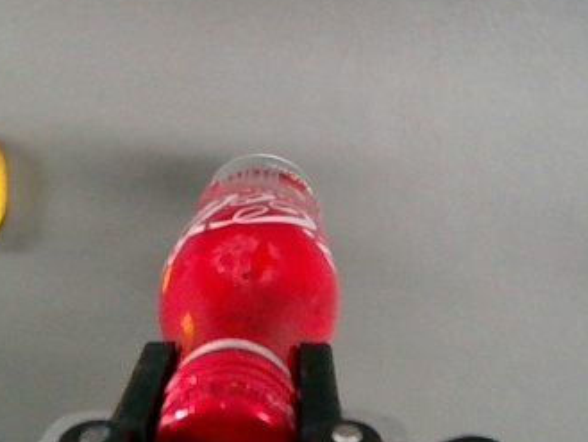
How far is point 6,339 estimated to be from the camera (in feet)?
1.671

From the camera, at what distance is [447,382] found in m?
0.511

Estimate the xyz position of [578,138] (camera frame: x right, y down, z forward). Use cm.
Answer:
(19.0, -5.6, 46.2)

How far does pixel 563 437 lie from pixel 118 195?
36.3 centimetres

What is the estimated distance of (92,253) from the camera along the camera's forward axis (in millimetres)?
490

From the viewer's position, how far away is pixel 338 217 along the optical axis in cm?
48.0

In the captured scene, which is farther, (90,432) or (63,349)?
(63,349)

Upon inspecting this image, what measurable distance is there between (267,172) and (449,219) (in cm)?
26.2

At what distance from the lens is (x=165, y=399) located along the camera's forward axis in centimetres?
12.9

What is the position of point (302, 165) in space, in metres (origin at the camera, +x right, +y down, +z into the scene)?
(0.006, -0.038, 0.471)

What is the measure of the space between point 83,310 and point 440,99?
11.53 inches

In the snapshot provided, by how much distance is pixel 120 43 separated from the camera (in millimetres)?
451

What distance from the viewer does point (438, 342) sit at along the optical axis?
0.503 m

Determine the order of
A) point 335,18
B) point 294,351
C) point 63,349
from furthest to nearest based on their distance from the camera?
point 63,349 > point 335,18 > point 294,351

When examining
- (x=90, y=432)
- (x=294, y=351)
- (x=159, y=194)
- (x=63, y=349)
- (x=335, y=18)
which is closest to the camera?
(x=90, y=432)

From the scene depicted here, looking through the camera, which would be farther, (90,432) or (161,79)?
(161,79)

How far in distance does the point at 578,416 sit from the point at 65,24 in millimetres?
454

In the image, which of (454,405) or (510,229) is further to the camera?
(454,405)

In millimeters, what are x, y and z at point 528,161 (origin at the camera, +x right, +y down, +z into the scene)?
(158, -40, 467)

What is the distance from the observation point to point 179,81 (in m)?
0.457

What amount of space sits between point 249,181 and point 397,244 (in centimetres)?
27.5

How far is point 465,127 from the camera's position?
1.515ft

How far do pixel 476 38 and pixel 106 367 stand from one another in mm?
349
